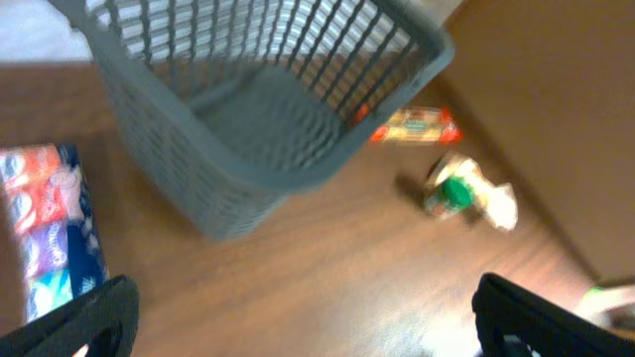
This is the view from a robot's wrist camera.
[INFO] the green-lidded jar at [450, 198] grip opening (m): 0.06
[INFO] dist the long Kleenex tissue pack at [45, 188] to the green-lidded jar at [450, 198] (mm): 615
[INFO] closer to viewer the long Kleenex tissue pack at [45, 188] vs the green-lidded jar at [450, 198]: long Kleenex tissue pack
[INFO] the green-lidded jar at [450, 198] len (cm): 9
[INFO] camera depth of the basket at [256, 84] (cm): 62
